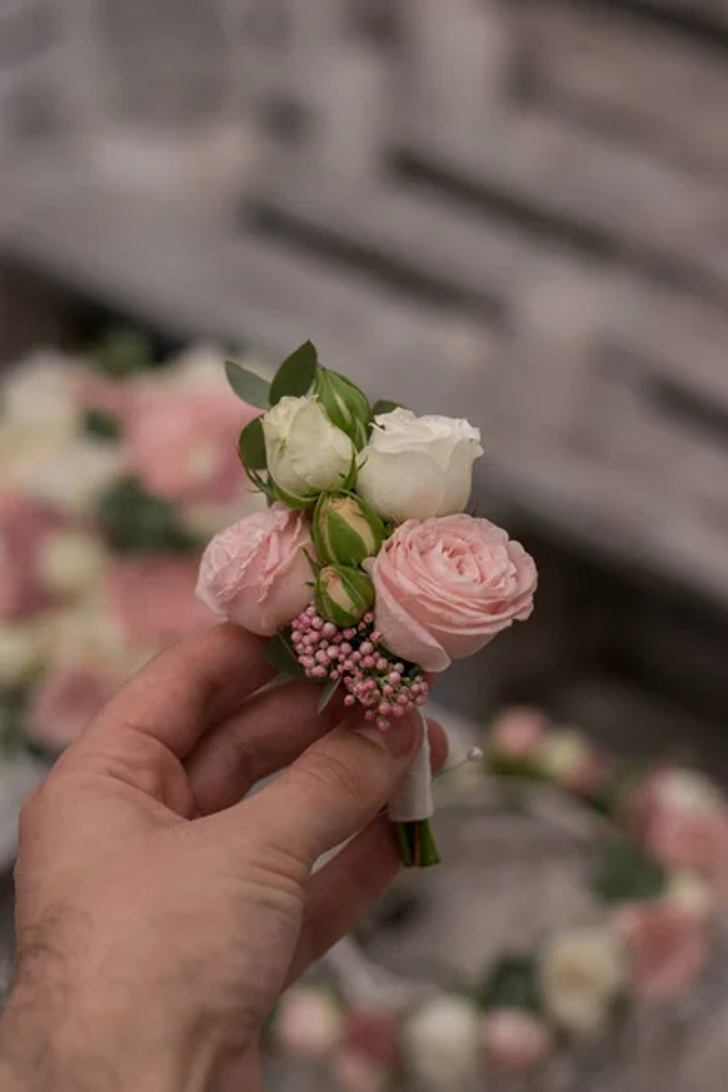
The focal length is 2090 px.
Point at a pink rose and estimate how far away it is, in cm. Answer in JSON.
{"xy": [448, 588], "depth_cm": 53.5}
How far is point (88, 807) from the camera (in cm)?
53.2
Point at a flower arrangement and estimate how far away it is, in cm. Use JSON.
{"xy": [364, 554], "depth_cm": 54.7}
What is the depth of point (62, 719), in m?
0.802
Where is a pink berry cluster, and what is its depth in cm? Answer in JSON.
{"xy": [357, 667], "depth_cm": 54.7}
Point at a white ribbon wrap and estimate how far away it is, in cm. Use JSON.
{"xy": [415, 787], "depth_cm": 60.4}
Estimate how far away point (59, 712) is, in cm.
80.3
